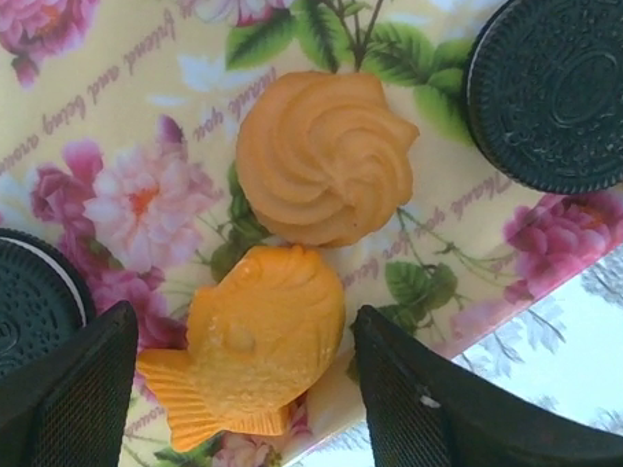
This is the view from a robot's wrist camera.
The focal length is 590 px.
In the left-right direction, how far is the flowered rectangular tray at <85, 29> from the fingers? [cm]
left by 3.9

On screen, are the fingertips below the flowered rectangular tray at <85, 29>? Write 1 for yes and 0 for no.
1

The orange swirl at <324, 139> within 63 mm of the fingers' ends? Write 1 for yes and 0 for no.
1

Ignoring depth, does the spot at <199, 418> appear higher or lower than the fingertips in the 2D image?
lower

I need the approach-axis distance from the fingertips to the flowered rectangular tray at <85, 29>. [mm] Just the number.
47

